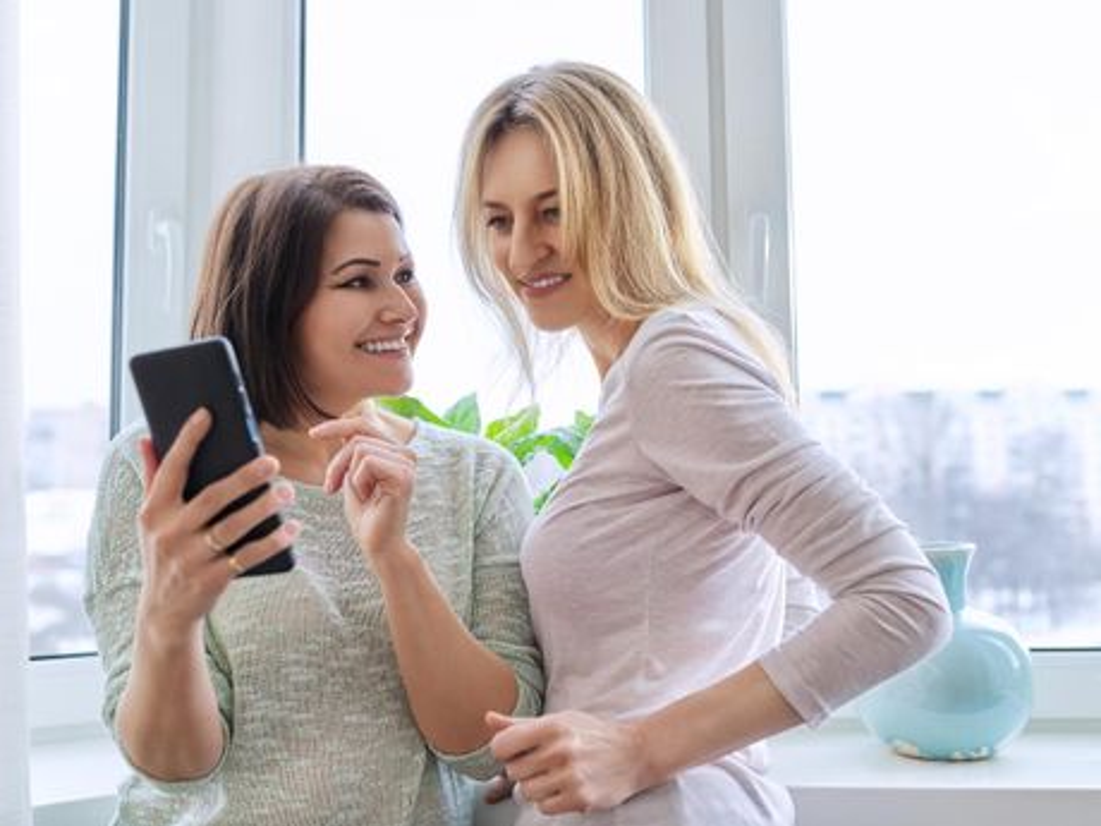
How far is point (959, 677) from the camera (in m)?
1.448
